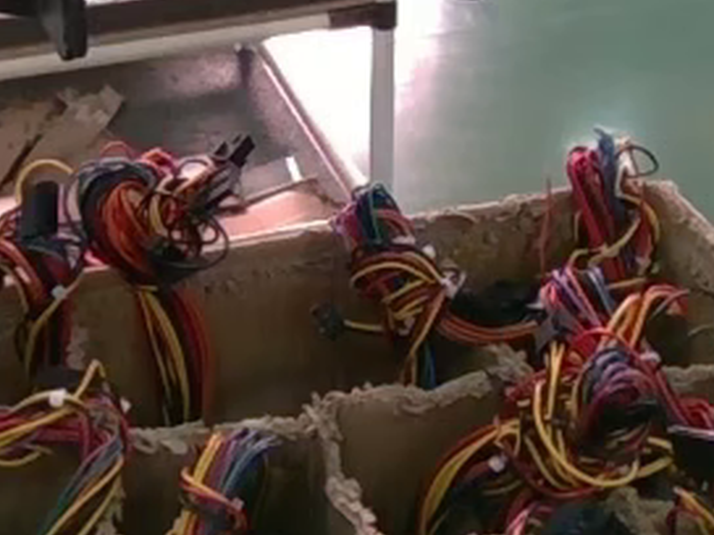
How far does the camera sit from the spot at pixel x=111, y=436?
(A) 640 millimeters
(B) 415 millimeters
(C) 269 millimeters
(B)

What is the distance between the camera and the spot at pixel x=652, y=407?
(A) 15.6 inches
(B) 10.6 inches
(A)

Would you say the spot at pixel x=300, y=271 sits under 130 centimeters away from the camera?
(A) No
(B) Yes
(B)

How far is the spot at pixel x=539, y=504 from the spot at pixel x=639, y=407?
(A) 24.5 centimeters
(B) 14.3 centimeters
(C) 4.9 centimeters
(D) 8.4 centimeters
(C)

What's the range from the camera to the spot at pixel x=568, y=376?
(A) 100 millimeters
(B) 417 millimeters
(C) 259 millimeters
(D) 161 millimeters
(B)

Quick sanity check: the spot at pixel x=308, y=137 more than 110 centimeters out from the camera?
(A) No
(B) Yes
(B)

